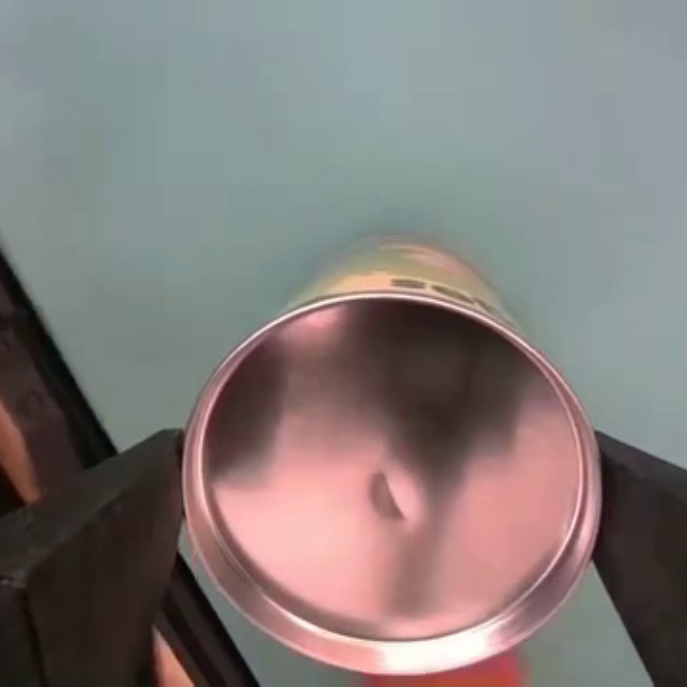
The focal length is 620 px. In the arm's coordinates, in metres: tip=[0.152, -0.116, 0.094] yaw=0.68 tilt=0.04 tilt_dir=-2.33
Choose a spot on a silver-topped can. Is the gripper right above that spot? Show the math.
Silver-topped can: pixel (390, 478)
Spot straight below the gripper: (381, 457)
Error right in the image ≈ 0.002 m
Error up in the image ≈ -0.001 m
Image right, in the arm's axes = (cos(yaw), sin(yaw)) = (cos(0.68), sin(0.68)) = (0.778, 0.629)
Image up, in the arm's axes = (-sin(yaw), cos(yaw)) = (-0.629, 0.778)
Move = error right × image right + error up × image up = 0.002 × (0.778, 0.629) + (-0.001) × (-0.629, 0.778) = (0.002, 0.000) m
New position = tip + move = (0.152, -0.116) + (0.002, 0.000) = (0.154, -0.116) m
Length of the move = √(0.002² + 0.000²) = 0.002 m
Lined up (within 0.02 m)? 0.002 < 0.02, so yes
